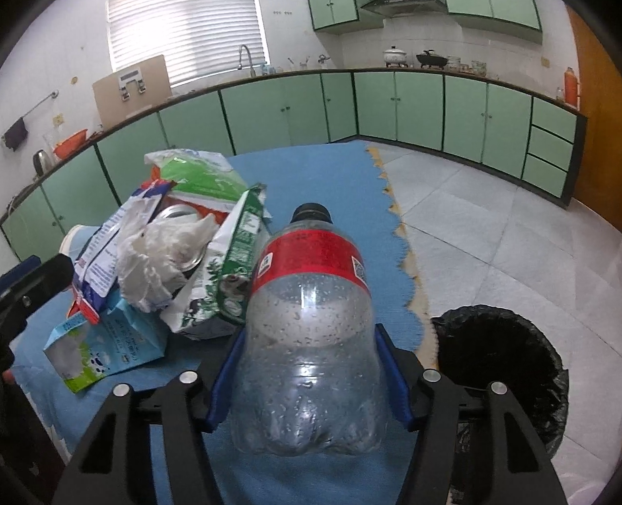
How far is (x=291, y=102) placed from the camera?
1.68 m

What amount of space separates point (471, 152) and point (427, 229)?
1.15 meters

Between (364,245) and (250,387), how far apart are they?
14.6 cm

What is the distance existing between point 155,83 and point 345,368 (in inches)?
75.69

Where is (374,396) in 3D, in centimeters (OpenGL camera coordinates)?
(2.4, -5.3, -7.8)

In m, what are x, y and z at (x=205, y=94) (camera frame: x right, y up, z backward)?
(-0.680, 1.045, -1.239)

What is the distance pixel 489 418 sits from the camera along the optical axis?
0.05m

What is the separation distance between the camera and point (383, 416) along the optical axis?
7.6 cm

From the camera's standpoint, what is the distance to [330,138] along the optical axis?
2.13 metres

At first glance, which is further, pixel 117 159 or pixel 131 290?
pixel 117 159

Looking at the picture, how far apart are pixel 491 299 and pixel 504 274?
173 mm

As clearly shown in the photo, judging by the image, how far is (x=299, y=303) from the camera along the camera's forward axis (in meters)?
0.09

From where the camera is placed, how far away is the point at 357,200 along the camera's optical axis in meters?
0.25

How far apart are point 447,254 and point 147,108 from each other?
1.96m

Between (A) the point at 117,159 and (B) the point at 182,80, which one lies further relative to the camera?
(B) the point at 182,80

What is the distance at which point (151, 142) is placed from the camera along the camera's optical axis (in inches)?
45.54

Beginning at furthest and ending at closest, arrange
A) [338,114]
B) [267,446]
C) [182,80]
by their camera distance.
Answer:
[338,114] → [182,80] → [267,446]

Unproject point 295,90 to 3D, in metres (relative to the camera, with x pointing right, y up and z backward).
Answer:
(-0.124, 1.299, -1.639)

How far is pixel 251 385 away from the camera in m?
0.08

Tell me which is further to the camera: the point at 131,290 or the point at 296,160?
the point at 296,160

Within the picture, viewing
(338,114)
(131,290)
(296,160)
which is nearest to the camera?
(131,290)

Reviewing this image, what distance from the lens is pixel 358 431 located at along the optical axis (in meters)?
0.07

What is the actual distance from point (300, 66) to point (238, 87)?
1146mm
